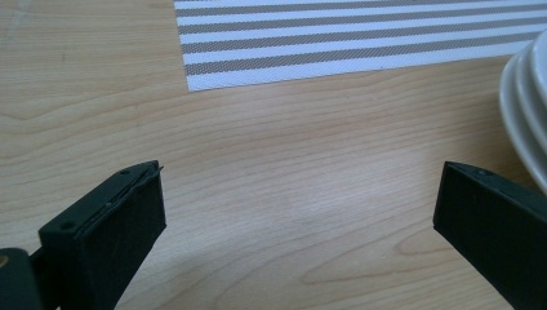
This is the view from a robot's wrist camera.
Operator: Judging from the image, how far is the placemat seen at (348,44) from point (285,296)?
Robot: ~19 centimeters
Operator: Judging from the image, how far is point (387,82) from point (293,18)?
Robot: ~9 centimeters
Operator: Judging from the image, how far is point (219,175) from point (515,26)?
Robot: ~32 centimeters
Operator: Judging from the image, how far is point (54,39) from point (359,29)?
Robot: ~23 centimeters
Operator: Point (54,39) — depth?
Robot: ~19 centimeters
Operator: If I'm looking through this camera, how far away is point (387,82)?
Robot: ~20 centimeters
